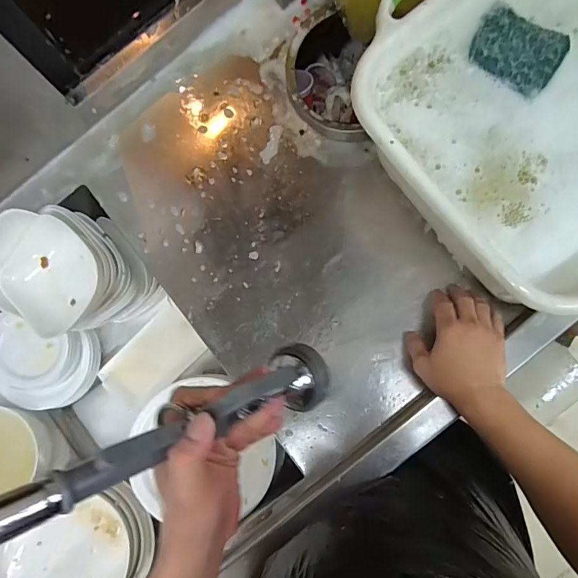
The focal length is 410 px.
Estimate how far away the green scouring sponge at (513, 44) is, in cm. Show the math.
Endpoints: (476, 30), (556, 70)
True span ≈ 10.3 cm
Apparent span = √((556 - 476)² + (70 - 30)²) = 89 px
Distance = focal length × true span / apparent span = 410 × 10.3 / 89 = 47.4 cm
